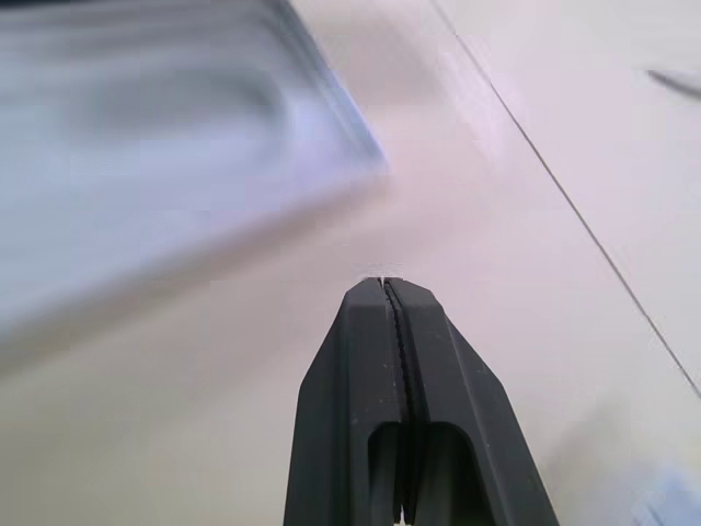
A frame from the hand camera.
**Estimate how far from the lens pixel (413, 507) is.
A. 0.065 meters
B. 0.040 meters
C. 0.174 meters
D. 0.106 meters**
A

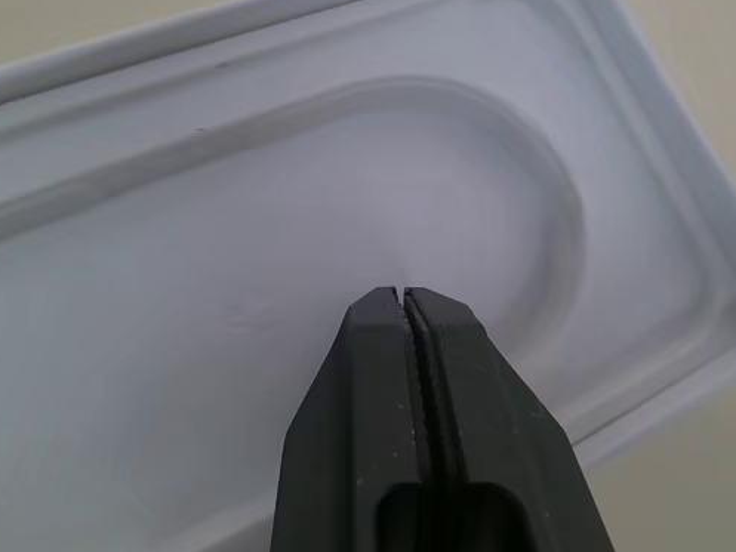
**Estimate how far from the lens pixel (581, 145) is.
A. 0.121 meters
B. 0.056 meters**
A

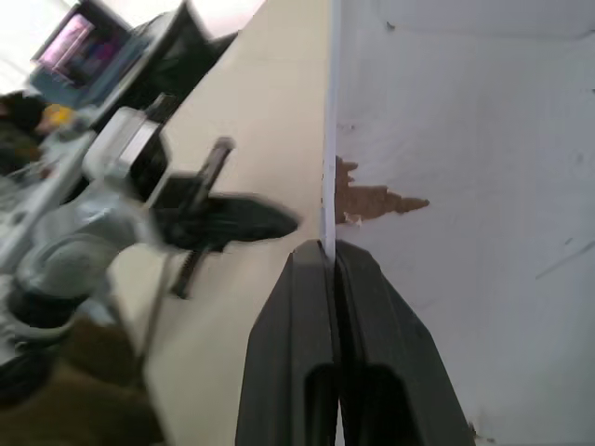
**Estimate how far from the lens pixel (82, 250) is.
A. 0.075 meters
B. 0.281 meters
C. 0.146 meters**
B

